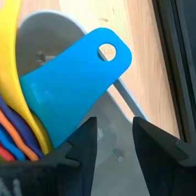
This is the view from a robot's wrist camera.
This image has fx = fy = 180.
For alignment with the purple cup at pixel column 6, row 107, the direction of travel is left.
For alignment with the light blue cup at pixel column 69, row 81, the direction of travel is left.
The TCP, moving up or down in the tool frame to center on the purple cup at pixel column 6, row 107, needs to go 2.0 centimetres up.
